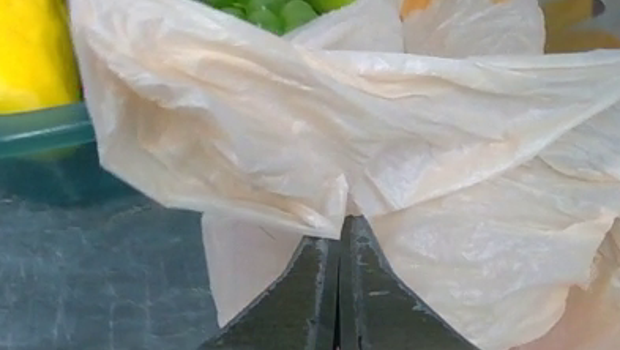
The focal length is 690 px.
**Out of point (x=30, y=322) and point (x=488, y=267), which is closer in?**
Point (x=488, y=267).

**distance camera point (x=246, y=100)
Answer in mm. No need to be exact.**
145 mm.

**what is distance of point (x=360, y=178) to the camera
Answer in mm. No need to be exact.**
151 mm.

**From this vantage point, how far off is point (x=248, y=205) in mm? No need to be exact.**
149 mm.

